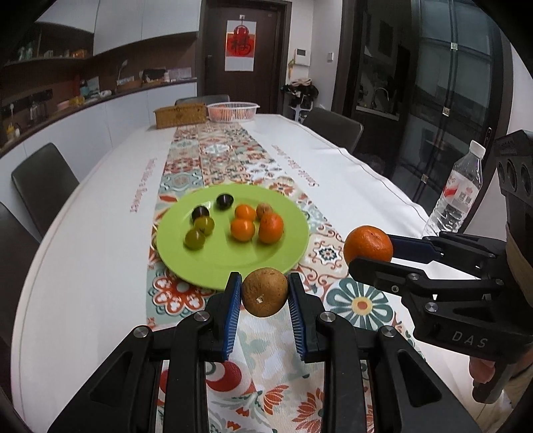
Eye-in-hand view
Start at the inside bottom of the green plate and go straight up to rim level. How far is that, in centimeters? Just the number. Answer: 1.7
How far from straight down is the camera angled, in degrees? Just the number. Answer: 52
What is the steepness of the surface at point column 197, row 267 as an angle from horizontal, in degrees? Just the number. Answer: 21
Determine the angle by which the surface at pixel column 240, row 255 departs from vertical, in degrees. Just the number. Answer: 89
